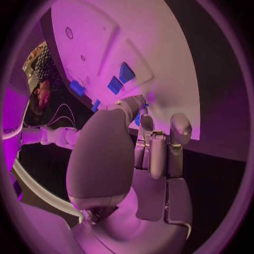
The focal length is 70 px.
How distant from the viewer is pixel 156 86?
9.9 centimetres

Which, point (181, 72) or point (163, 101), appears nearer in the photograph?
point (181, 72)

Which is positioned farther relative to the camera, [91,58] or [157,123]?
[157,123]

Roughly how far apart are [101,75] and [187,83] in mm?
159

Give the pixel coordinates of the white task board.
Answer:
[159, 47]

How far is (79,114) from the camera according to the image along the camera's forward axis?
0.682 metres

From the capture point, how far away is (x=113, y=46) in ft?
0.247

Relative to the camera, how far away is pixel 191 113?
0.306 ft

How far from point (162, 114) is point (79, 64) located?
0.703ft

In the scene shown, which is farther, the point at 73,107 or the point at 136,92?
the point at 73,107

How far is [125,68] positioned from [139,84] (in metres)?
0.030

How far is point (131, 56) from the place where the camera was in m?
0.071

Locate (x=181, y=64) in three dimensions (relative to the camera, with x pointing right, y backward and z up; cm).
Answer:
(5.9, -5.4, 5.5)

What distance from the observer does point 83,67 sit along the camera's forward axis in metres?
0.135

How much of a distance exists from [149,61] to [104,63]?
0.259 feet

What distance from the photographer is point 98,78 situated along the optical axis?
0.500ft

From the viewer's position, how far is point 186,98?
8.2cm

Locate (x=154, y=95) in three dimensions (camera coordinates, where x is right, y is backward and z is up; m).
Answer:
(0.045, -0.116, 0.044)
